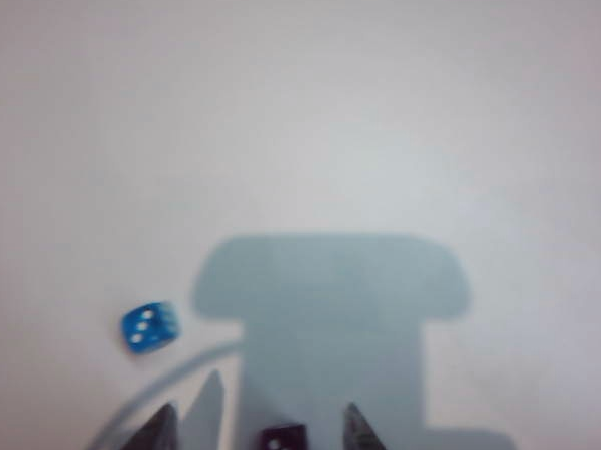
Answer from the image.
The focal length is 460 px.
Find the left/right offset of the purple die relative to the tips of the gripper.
right by 0.004 m

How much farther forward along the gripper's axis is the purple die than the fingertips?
0.009 m

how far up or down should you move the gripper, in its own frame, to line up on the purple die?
down by 0.030 m

